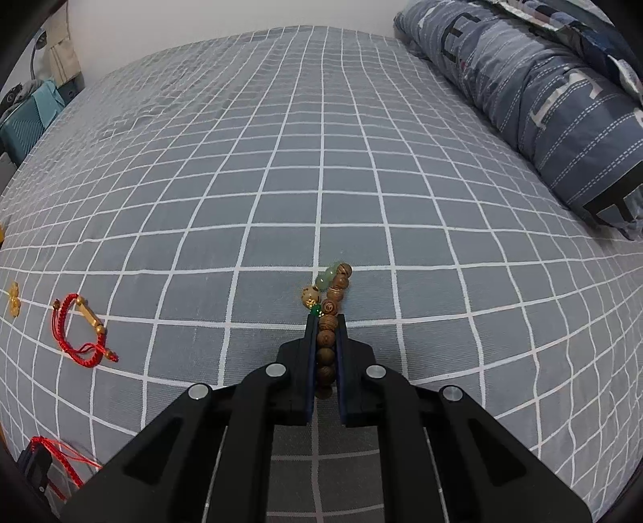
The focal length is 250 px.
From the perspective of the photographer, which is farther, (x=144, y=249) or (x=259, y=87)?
(x=259, y=87)

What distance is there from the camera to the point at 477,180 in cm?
23.1

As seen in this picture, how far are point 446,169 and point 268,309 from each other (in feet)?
0.76

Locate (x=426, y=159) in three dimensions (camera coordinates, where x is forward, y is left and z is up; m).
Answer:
(0.245, -0.109, 0.115)

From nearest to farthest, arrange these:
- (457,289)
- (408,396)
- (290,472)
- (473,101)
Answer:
(408,396), (290,472), (457,289), (473,101)

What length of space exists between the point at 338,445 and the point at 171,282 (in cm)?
14.1

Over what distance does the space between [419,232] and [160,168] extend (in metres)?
0.27

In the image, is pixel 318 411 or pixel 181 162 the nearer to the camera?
pixel 318 411

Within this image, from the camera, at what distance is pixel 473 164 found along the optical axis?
0.26 meters

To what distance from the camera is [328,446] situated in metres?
0.10

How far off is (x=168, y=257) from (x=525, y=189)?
0.40 metres

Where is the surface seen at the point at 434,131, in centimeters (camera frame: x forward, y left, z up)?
(29.9, -15.4, 19.0)

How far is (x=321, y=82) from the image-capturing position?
38.4 cm

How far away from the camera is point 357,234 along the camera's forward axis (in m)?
0.17

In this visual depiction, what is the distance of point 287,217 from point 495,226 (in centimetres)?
18.3

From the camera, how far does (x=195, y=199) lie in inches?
7.37

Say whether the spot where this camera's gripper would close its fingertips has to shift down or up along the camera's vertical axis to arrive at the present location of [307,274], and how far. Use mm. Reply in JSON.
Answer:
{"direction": "up", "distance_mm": 29}

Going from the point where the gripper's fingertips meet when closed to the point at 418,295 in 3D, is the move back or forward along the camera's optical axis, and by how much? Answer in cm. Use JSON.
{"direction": "forward", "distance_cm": 1.9}

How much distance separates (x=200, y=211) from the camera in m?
0.18

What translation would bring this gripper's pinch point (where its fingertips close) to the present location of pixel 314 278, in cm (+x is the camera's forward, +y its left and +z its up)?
(2.2, 1.0, 2.7)

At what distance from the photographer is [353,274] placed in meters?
0.15

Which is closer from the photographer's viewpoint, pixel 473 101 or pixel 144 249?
pixel 144 249

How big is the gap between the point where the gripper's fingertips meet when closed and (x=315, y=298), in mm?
20

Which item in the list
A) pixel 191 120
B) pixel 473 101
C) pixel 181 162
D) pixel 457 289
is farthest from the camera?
pixel 473 101

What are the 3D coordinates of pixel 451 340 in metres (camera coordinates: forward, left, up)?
(0.131, -0.074, -0.047)

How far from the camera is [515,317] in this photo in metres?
0.14

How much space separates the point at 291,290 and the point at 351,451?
98mm
